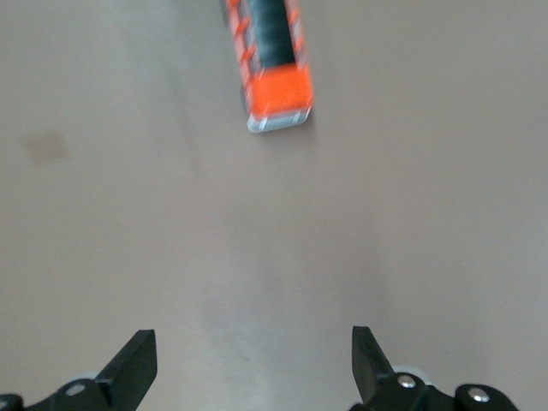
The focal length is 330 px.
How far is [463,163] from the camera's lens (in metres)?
0.313

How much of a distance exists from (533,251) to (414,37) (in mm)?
244

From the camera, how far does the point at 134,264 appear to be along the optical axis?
0.945ft

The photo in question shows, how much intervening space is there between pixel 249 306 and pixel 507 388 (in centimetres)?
29.5

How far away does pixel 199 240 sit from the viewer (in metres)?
0.292

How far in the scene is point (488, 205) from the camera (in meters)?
0.322

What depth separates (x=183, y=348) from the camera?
30.4 centimetres

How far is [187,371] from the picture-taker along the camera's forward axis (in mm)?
308

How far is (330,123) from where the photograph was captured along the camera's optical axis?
292mm

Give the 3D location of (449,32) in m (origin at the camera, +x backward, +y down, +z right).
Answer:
(-0.294, -0.158, 0.154)

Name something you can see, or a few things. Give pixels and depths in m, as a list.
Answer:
- bus (270, 61): 0.231 m

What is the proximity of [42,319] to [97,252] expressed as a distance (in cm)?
7.7

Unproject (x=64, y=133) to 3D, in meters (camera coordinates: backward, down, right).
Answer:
(-0.267, -0.062, -0.172)

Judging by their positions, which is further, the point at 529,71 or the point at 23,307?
the point at 529,71

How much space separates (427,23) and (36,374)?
0.464 metres

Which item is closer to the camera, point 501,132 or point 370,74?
point 370,74

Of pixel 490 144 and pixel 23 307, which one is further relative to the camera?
pixel 490 144

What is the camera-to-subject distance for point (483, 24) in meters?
0.297
